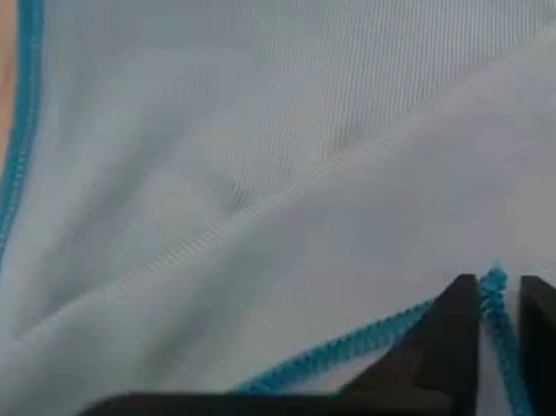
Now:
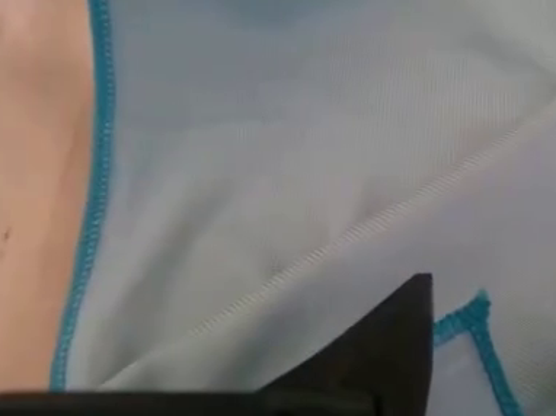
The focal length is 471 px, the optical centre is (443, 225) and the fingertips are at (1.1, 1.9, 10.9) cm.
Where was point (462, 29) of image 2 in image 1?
out of view
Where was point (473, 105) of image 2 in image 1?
[461, 33]
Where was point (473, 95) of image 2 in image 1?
[463, 24]
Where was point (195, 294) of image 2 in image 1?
[144, 232]
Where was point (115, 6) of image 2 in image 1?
out of view
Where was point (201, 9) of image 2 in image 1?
out of view
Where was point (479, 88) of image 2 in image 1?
[469, 17]
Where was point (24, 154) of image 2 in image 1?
out of view
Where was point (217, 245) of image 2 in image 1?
[170, 180]
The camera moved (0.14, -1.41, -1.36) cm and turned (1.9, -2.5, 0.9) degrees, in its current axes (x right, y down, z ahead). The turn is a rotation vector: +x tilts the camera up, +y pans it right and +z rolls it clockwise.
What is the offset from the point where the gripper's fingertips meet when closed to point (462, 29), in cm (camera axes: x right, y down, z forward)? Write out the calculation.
In image 1: out of view, so can't triangulate
Depth ≈ 17.7 cm
Right of the camera = (x − centre x) × depth ÷ focal length = (462 − 443) × 17.7 ÷ 471 = 0.7 cm
Down from the camera = (y − centre y) × depth ÷ focal length = (29 − 225) × 17.7 ÷ 471 = -7.4 cm
Offset = (right, down, depth) − fingertips = (0.7, -7.4, 17.7) − (1.1, 1.9, 10.9) = (-0.4, -9.3, 6.8) cm
Would closing now pinch that exact spot? no
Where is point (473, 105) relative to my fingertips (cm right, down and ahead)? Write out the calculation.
In image 1: (461, 33)
Lens distortion: small
With the camera's turn undone = (461, 33) rotated by (-1.9, 2.5, -0.9) degrees = (478, 50)
Disparity in y = 50 − 105 = -55 px
Pixels from centre = 50 − 225 = -175 px
Depth = (focal length × move down − pixels from centre × move ahead) ÷ disparity = (471 × (-1.41) − (-175) × (-1.36)) ÷ (-55) = (-664.11 − 238) ÷ (-55) = -902.11 ÷ (-55) = 16.4 cm
Right of the camera = (x − centre x) × depth ÷ focal length = (473 − 443) × 16.4 ÷ 471 = 1.0 cm
Down from the camera = (y − centre y) × depth ÷ focal length = (105 − 225) × 16.4 ÷ 471 = -4.2 cm
Offset = (right, down, depth) − fingertips = (1.0, -4.2, 16.4) − (1.1, 1.9, 10.9) = (-0.1, -6.1, 5.5) cm
Would closing now pinch that exact spot? no
